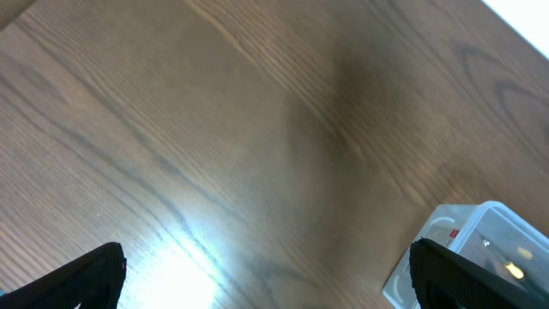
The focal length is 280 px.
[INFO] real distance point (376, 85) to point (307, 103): 0.11 metres
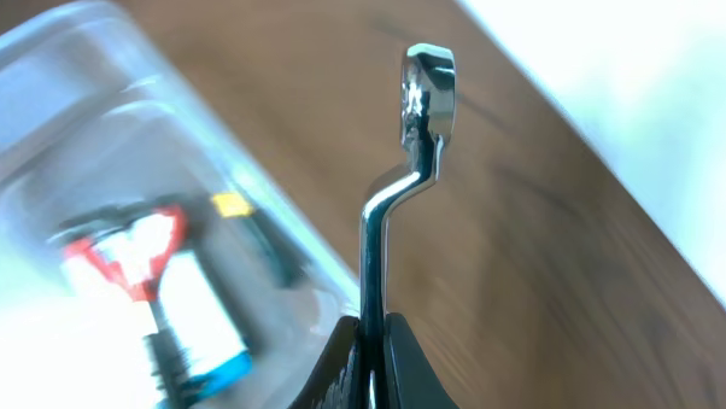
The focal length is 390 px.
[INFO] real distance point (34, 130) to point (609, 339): 0.55 metres
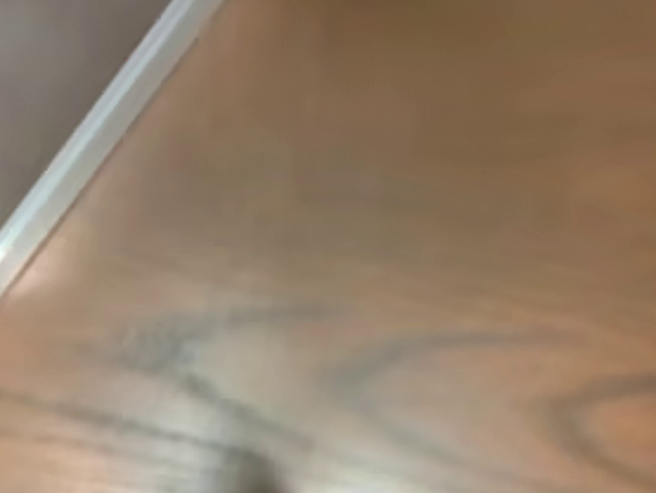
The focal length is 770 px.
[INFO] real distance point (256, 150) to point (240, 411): 0.13 metres
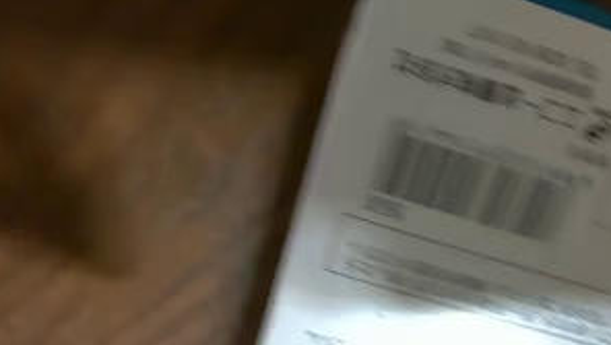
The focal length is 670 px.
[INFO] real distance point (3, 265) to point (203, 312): 0.03 metres
